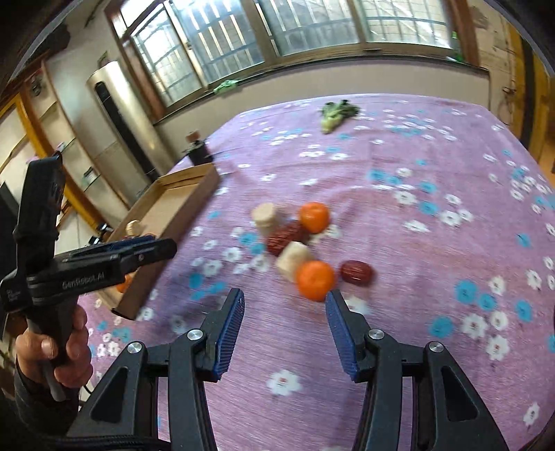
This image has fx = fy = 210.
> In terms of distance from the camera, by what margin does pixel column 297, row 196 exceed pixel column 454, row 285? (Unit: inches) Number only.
5.3
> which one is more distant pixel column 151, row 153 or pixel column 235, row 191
pixel column 151, row 153
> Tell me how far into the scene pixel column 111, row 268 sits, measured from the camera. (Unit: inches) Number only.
4.1
